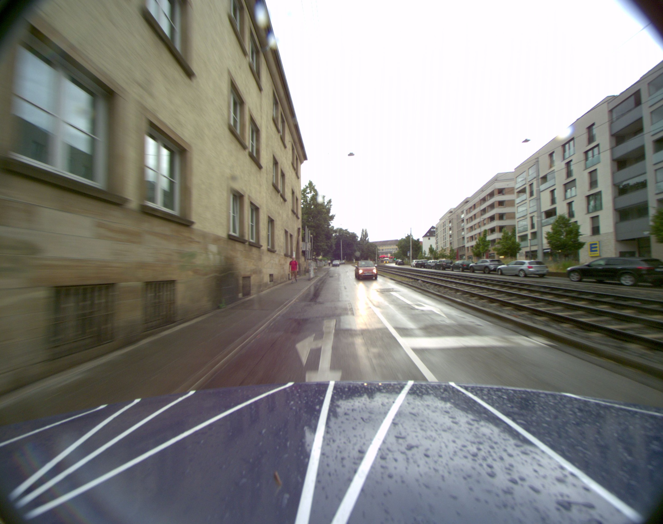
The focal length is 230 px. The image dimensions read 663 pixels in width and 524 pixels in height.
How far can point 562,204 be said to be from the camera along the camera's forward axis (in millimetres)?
33560

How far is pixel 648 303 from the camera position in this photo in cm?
744

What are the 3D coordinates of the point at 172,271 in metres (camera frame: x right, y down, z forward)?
(-3.59, 0.15, 5.21)

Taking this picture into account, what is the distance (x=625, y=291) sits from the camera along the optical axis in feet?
29.8

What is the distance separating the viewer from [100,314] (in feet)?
12.2

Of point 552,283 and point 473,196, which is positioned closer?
point 552,283

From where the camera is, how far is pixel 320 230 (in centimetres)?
3957

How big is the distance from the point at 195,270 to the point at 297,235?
15.2 meters

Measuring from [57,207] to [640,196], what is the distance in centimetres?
4086

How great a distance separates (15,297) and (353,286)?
11.9 metres

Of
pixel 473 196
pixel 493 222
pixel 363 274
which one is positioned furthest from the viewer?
pixel 473 196

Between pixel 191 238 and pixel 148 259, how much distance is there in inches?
57.4

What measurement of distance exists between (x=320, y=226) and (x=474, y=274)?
25110mm

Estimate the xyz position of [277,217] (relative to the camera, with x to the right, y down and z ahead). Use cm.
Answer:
(-334, -285, 1412)

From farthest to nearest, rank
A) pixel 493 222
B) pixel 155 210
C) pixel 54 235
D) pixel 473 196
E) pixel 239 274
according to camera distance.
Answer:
1. pixel 473 196
2. pixel 493 222
3. pixel 239 274
4. pixel 155 210
5. pixel 54 235

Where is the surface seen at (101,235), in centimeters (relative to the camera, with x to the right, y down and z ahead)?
(-364, -45, 367)

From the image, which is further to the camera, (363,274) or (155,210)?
(363,274)

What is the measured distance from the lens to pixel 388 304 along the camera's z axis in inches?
315

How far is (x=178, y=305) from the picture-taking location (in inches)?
211

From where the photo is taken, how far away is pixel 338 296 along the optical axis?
10.8 metres

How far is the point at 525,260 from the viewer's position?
19.5m

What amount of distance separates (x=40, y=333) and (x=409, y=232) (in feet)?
236

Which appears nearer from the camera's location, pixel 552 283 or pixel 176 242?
pixel 176 242
